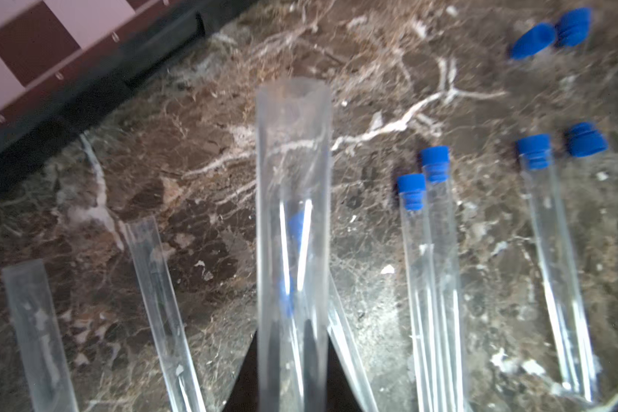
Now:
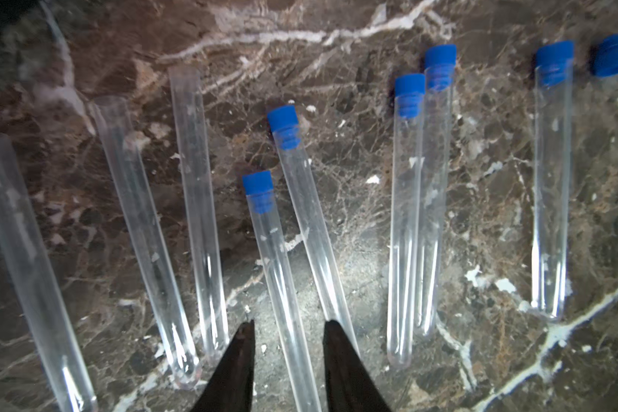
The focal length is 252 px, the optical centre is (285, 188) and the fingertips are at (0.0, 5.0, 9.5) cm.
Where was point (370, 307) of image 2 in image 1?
[400, 404]
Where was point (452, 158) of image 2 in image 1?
[459, 242]
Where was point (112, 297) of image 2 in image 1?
out of view
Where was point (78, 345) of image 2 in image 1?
out of view
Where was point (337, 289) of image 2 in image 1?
[364, 389]
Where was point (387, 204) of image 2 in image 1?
[404, 292]
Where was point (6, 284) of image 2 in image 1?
out of view
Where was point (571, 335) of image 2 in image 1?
out of view
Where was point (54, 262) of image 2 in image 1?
[76, 385]
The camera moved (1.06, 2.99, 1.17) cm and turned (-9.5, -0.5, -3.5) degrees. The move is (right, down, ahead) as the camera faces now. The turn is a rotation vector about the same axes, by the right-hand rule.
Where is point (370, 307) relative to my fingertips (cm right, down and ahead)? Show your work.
In image 1: (400, 404)
Lens distortion: small
With the camera's turn undone = (400, 404) rotated by (9.5, 0.5, 3.5) degrees = (378, 346)
Shift in y = 346 - 307 = 39 px
Pixels from centre = 346 - 188 = 158 px
Depth = (focal length * move down - pixels from centre * move ahead) / shift = (252 * 2.99 - 158 * 1.17) / 39 = (753.48 - 184.86) / 39 = 568.62 / 39 = 14.6 cm
Right of the camera ~ 4.9 cm
Down from the camera ~ 6.4 cm
From the fingertips = (right, down, depth) - fingertips = (4.9, 6.4, 14.6) - (0.0, 5.0, 9.5) = (4.9, 1.4, 5.1) cm
Between the fingers? no
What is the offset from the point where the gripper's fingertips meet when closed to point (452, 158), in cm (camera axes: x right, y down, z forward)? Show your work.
In image 1: (459, 242)
Lens distortion: small, but non-square pixels can throw off triangulation
Estimated depth ~ 15.7 cm
Right of the camera = (x - centre x) * depth / focal length = (452 - 285) * 15.7 / 252 = 10.4 cm
Down from the camera = (y - centre y) * depth / focal length = (158 - 188) * 15.7 / 252 = -1.9 cm
From the fingertips = (right, down, depth) - fingertips = (10.4, -1.9, 15.7) - (0.0, 5.0, 9.5) = (10.4, -6.9, 6.2) cm
Between the fingers? no
